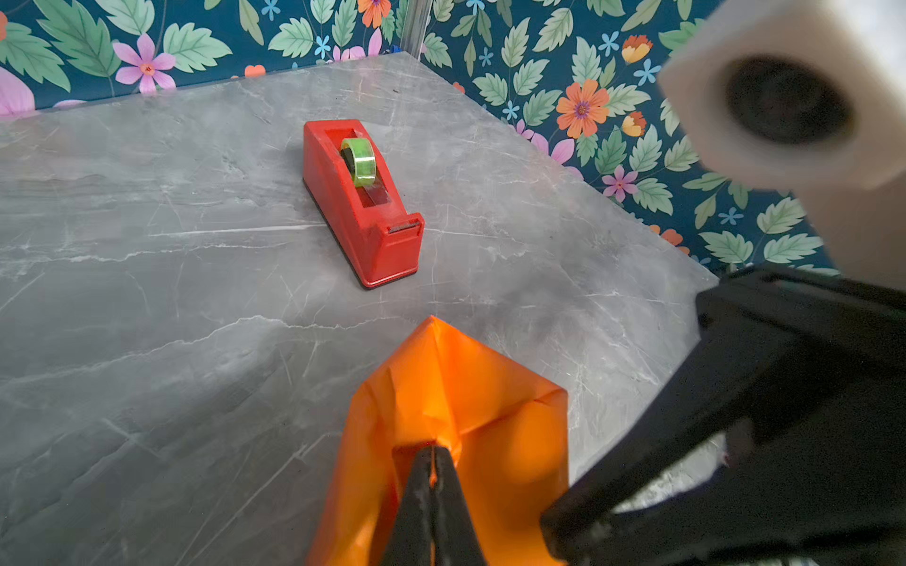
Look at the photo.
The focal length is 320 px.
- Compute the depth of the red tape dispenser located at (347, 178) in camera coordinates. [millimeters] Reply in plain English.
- The camera is separated from the red tape dispenser located at (347, 178) by 282 mm.
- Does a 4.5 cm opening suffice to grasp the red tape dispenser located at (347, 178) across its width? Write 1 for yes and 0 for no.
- 0
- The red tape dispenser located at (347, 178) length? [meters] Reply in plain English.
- At its longest, the red tape dispenser located at (347, 178) measures roughly 0.162 m.
